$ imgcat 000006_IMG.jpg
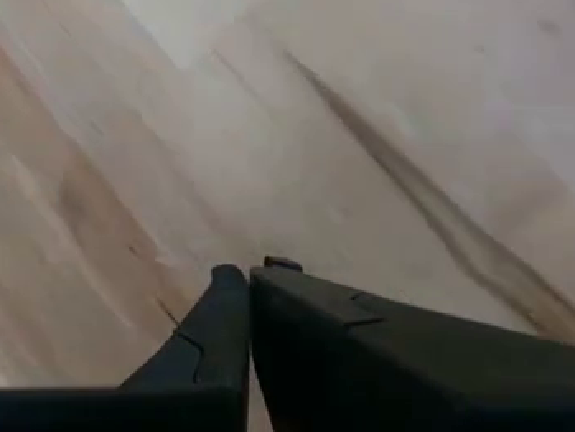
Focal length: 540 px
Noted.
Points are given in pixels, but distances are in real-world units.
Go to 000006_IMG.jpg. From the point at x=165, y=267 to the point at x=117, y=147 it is 3.0 cm.
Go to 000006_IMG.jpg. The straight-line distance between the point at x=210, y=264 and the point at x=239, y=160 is 2.4 cm.
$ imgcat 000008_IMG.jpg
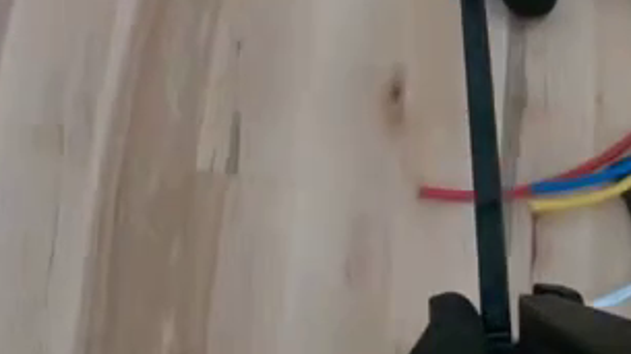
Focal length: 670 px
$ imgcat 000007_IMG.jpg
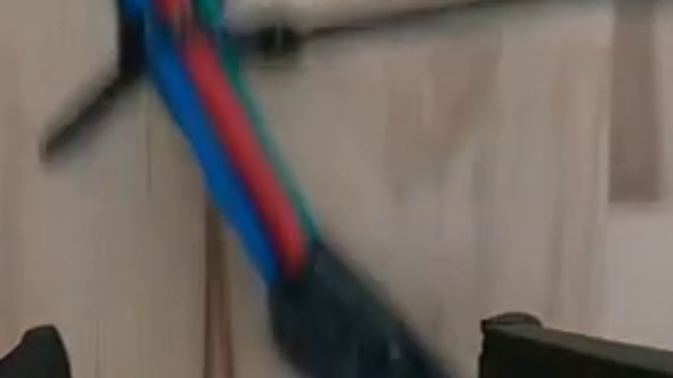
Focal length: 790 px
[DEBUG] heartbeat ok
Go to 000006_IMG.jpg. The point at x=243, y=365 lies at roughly 6.7 cm from the camera.
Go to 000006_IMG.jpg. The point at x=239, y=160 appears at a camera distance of 11.6 cm.
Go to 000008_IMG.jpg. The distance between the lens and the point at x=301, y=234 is 29.7 cm.
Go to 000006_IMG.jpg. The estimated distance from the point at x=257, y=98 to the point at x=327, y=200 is 2.6 cm.
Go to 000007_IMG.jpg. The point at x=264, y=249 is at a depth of 13.6 cm.
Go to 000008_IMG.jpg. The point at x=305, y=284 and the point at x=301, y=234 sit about 2.2 cm from each other.
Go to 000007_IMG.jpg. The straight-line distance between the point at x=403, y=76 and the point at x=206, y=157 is 3.7 cm.
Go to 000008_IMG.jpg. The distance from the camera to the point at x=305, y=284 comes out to 29.2 cm.
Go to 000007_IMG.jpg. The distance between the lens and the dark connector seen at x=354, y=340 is 13.7 cm.
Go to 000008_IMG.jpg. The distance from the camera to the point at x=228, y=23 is 31.8 cm.
